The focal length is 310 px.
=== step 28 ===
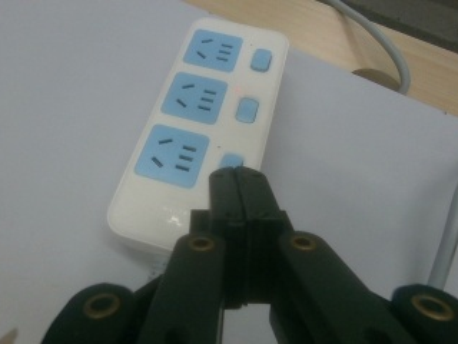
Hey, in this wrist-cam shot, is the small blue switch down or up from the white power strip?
up
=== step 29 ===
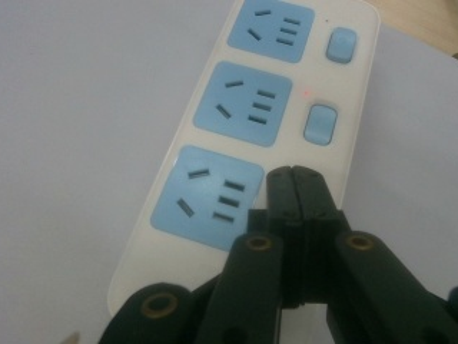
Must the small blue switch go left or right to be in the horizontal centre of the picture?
left
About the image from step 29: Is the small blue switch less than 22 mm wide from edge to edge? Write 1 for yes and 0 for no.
1
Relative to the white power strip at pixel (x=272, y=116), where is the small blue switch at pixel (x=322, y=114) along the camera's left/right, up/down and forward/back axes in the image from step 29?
right by 21 mm, up by 1 mm, forward by 2 mm
